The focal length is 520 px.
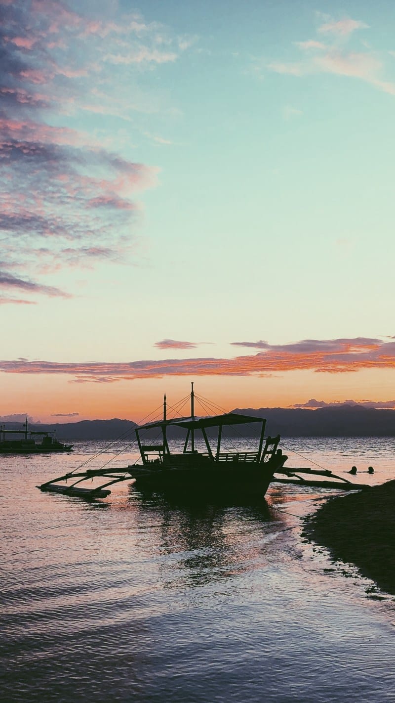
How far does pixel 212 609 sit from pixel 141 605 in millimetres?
1902

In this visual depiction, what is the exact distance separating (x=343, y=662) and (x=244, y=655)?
6.22 ft

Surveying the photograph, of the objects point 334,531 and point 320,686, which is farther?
point 334,531

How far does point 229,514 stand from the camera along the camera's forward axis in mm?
32844

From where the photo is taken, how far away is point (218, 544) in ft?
74.4

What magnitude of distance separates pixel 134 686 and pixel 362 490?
37.1 meters

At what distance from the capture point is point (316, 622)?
39.4 feet

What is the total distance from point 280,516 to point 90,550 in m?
13.5

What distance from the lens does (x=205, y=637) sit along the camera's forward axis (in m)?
11.4

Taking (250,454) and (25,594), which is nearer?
(25,594)

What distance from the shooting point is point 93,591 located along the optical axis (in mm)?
15211

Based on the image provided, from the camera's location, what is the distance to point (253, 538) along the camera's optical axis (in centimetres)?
2400

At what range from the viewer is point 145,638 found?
11320 mm

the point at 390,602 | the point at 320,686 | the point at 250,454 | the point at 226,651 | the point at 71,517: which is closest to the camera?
the point at 320,686

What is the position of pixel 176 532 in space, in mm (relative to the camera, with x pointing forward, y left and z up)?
(26141, 1073, -9013)

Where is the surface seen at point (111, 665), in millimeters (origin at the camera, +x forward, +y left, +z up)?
(10016, 1639, -5995)

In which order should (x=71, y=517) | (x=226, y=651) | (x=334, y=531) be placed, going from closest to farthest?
(x=226, y=651), (x=334, y=531), (x=71, y=517)

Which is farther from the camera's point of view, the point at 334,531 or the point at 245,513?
the point at 245,513

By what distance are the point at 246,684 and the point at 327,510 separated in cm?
2406

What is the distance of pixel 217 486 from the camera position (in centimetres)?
3934

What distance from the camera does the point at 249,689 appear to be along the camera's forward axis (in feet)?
29.0

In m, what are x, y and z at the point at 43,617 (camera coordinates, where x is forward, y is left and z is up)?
(12.91, 3.81, -6.56)

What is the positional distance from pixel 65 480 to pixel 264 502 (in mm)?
24503
